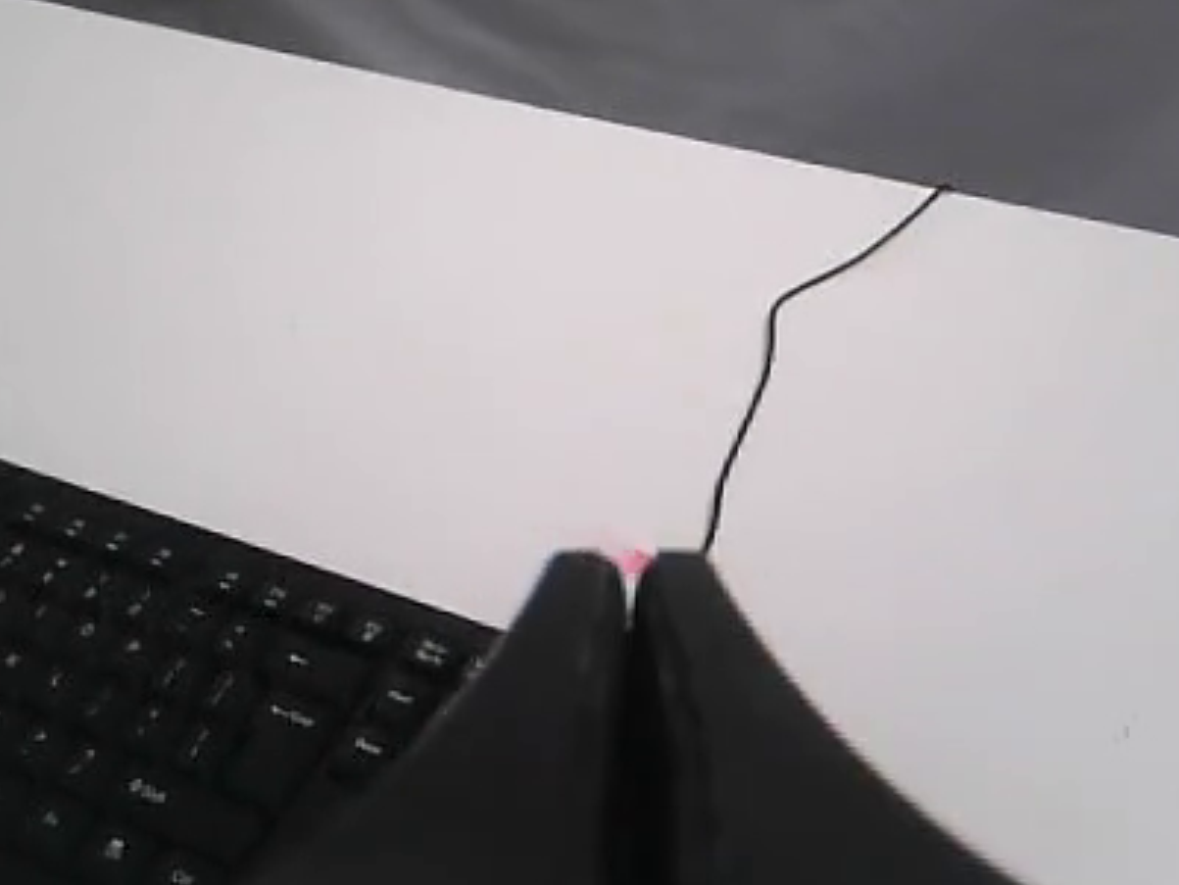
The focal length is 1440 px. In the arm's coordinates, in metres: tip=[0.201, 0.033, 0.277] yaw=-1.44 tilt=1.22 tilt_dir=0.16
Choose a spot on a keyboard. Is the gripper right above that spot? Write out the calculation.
Keyboard: pixel (33, 701)
Spot straight below the gripper: below the picture
Offset right in the picture ≈ -0.193 m
Offset up in the picture ≈ 0.204 m
Picture right, in the arm's axes = (cos(yaw), sin(yaw)) = (cos(-1.44), sin(-1.44)) = (0.130, -0.991)
Picture up, in the arm's axes = (-sin(yaw), cos(yaw)) = (0.991, 0.130)
Move = offset right × picture right + offset up × picture up = -0.193 × (0.130, -0.991) + 0.204 × (0.991, 0.130) = (0.177, 0.218) m
Target = tip + move = (0.201, 0.033) + (0.177, 0.218) = (0.378, 0.251) m
Distance to move = √(0.177² + 0.218²) = 0.281 m
Lined up (within 0.02 m)? 0.281 ≥ 0.02, so no
